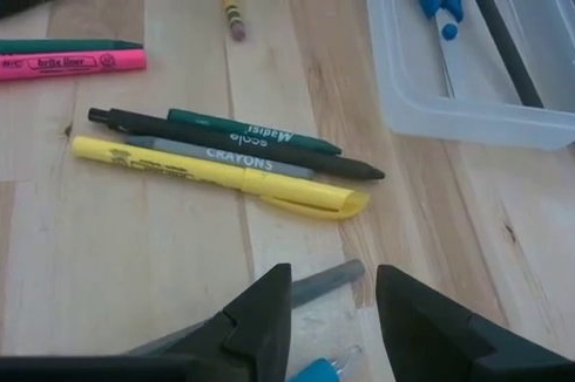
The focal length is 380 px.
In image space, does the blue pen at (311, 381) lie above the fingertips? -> No.
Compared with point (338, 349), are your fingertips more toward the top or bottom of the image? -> The fingertips are nearer the top of the image than point (338, 349).
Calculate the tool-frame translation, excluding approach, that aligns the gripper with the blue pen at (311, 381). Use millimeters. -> You'd move 6 mm left and 58 mm down.
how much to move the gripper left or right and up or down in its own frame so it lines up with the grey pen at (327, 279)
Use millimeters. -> The gripper should go 2 mm right and 33 mm down.
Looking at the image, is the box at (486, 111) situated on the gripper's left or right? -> For the box at (486, 111), it's right.
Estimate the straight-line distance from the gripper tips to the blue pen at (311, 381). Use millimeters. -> That's about 62 mm.
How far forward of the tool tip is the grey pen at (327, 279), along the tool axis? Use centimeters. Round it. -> 6 cm.
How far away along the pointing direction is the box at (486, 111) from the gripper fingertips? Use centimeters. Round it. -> Around 10 cm forward.
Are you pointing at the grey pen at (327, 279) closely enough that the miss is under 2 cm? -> No
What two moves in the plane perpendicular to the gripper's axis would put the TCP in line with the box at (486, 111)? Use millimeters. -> The in-plane displacement from the gripper axis to the box at (486, 111) amounts to 82 mm right and 37 mm up.
